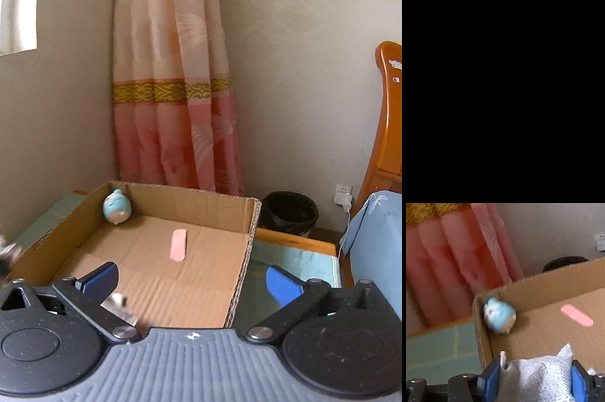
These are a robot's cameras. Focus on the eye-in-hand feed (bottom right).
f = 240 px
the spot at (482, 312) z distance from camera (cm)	37.6
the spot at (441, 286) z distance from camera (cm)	66.2
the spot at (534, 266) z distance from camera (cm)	118.0
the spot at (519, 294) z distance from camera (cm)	38.8
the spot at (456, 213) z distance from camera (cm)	58.5
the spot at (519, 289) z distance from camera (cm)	38.2
